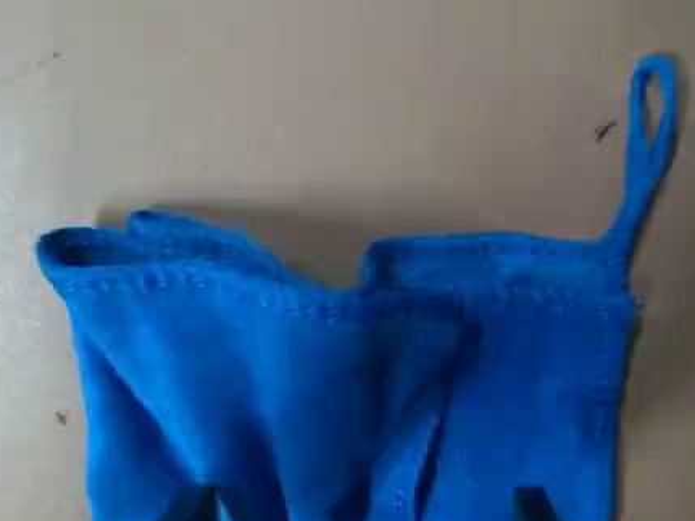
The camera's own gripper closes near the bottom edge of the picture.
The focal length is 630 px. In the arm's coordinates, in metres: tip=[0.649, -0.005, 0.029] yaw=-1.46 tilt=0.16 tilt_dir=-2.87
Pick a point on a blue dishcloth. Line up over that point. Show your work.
Blue dishcloth: pixel (353, 425)
Where the gripper would land: (370, 488)
Offset right in the picture ≈ -0.004 m
Offset up in the picture ≈ 0.023 m
Picture right, in the arm's axes = (cos(yaw), sin(yaw)) = (cos(-1.46), sin(-1.46)) = (0.111, -0.994)
Picture up, in the arm's axes = (-sin(yaw), cos(yaw)) = (0.994, 0.111)
Move = offset right · picture right + offset up · picture up = -0.004 · (0.111, -0.994) + 0.023 · (0.994, 0.111) = (0.022, 0.007) m
New position = tip + move = (0.649, -0.005) + (0.022, 0.007) = (0.671, 0.002) m
Distance to move = √(0.022² + 0.007²) = 0.023 m
Already lined up (within 0.02 m)? 0.023 ≥ 0.02, so no
